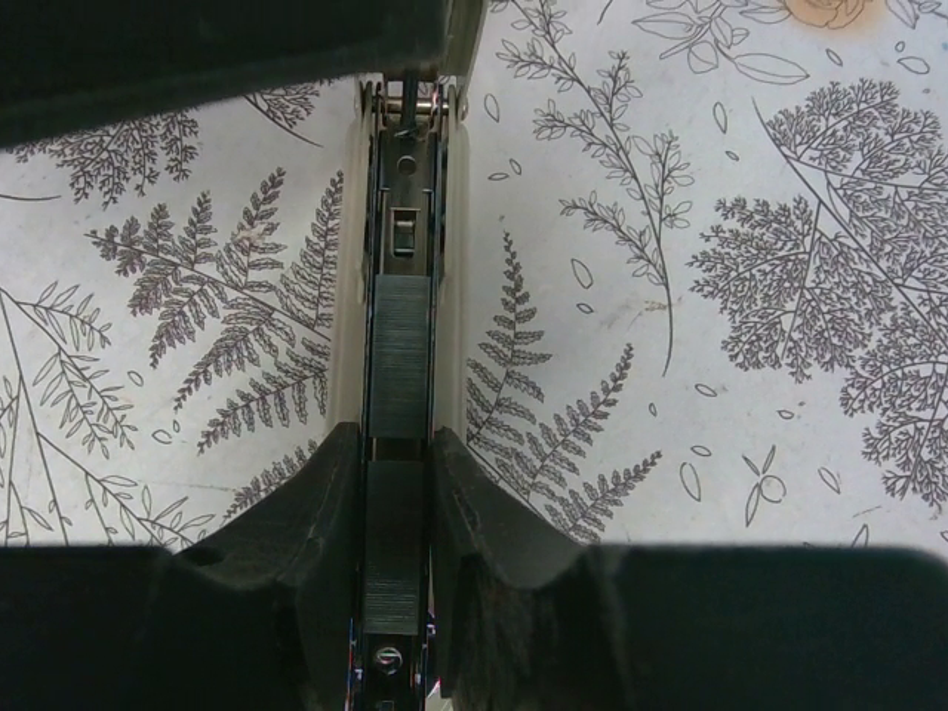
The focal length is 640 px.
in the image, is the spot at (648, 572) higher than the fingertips no
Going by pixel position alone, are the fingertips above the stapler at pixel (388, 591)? yes
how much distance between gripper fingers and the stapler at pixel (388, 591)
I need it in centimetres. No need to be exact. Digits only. 4
